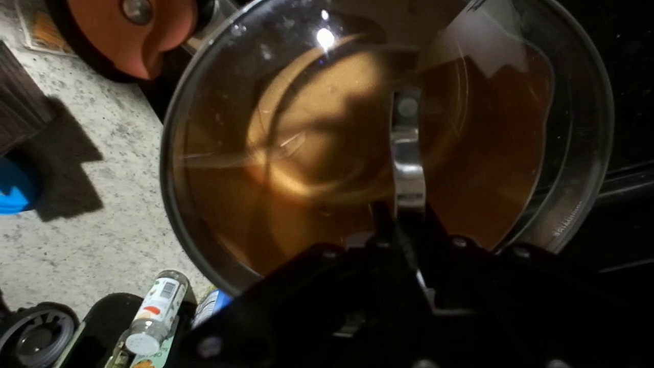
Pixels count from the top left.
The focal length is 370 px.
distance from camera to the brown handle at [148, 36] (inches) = 6.5
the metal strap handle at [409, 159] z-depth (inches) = 6.0
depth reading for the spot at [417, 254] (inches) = 5.7
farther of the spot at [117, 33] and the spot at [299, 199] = spot at [299, 199]
